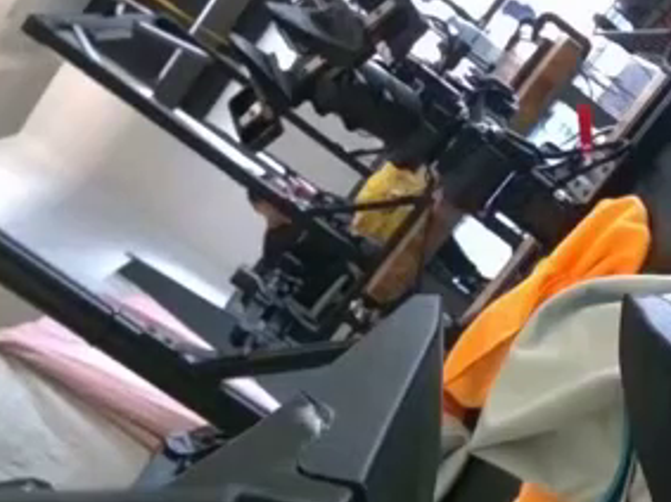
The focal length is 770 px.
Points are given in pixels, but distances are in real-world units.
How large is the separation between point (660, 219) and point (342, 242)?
4.746ft

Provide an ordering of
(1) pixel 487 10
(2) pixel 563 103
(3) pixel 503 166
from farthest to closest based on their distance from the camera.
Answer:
(1) pixel 487 10, (2) pixel 563 103, (3) pixel 503 166

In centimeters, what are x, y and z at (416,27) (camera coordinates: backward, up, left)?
(-63.7, 18.7, -6.8)

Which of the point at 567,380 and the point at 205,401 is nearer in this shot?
the point at 567,380

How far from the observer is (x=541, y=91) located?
5.676 ft

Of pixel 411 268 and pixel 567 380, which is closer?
pixel 567 380

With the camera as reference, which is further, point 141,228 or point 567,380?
point 141,228

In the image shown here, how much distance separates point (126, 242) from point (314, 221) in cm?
235.7

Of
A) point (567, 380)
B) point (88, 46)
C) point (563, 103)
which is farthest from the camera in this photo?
point (88, 46)

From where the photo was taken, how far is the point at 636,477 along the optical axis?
346mm

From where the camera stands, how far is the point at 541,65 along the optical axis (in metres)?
1.745

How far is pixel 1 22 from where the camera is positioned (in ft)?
13.808

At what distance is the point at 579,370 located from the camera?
36.3cm

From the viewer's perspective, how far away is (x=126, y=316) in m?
0.859

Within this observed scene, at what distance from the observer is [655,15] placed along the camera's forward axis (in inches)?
111.53

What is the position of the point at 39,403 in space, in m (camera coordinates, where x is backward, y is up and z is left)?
(-3.248, -0.579, 1.107)

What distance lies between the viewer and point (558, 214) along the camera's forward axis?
0.732 meters

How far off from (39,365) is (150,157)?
160.3cm

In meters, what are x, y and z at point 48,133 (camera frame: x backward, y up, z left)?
(-4.545, 0.653, 1.537)

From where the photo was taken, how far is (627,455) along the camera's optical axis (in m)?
0.352

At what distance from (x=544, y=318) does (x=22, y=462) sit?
302.2 centimetres

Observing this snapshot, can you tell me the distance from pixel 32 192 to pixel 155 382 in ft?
11.965

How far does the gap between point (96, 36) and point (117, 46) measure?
22.3 cm
